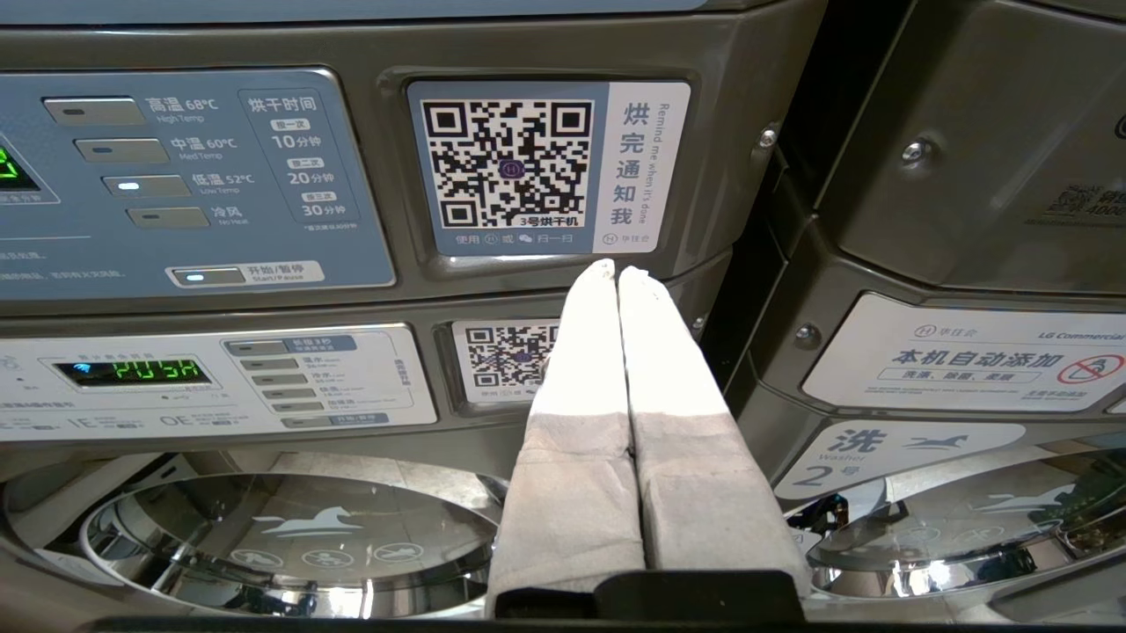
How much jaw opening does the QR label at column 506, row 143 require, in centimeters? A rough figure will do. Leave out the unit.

7

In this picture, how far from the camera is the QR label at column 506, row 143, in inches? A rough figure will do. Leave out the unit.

9

